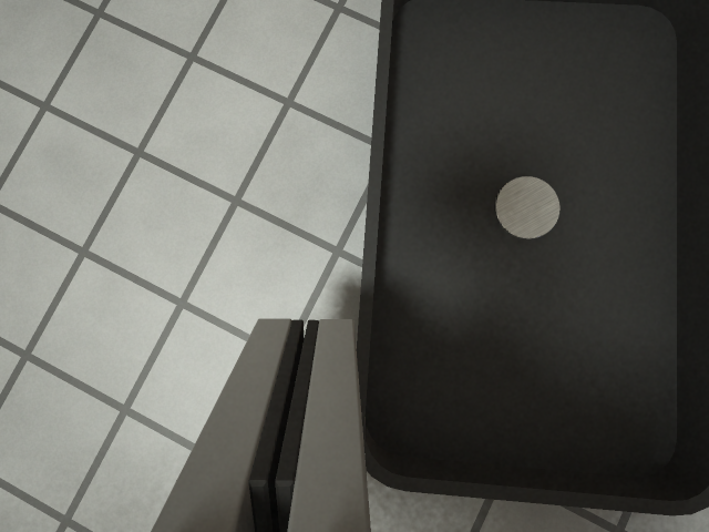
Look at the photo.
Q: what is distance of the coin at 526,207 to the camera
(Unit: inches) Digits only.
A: 5.4
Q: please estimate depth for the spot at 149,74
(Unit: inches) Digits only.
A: 6.0
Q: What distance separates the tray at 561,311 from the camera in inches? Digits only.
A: 5.4
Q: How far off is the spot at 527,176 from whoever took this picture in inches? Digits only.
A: 5.5
